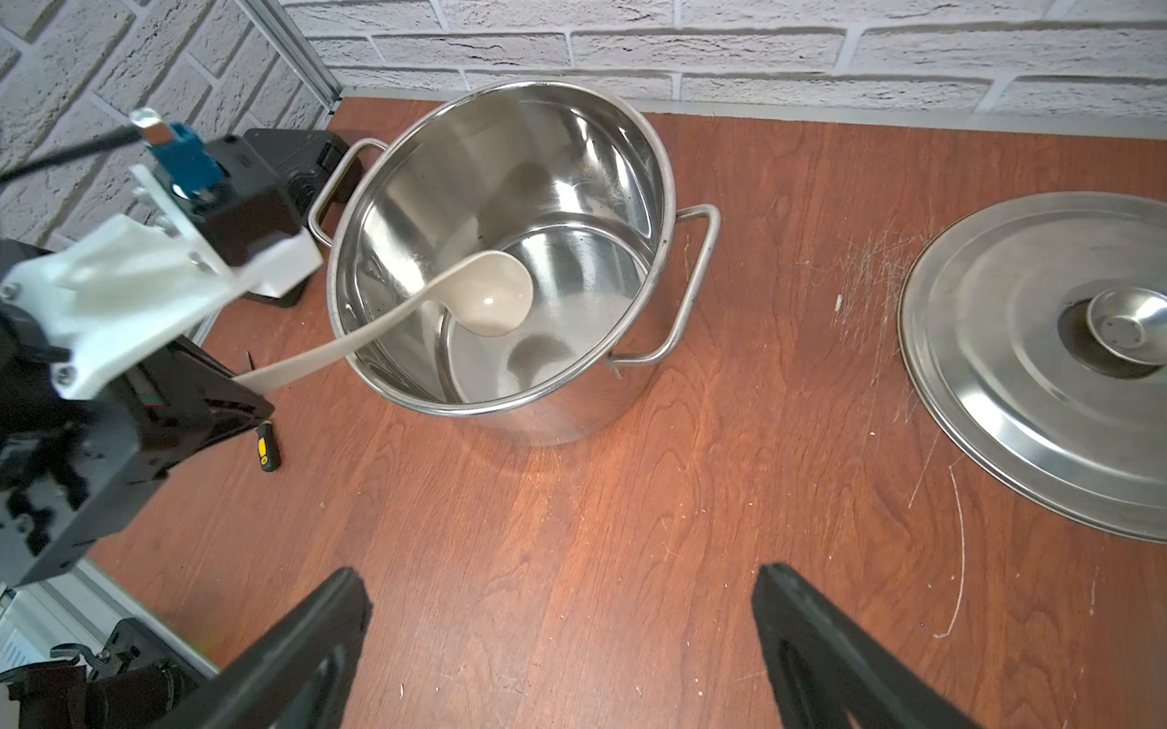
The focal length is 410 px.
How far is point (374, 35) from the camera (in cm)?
56.4
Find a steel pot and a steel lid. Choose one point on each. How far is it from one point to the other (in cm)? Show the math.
Steel pot: pixel (532, 171), depth ≈ 40.7 cm
Steel lid: pixel (1047, 401), depth ≈ 30.2 cm
Difference across the image ≈ 43.9 cm
Depth difference = 40.7 - 30.2 = 10.5 cm
Distance = √(difference across the image² + depth difference²) = √(43.9² + 10.5²) = 45.1 cm
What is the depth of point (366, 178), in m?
0.35
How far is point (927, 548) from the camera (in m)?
0.31
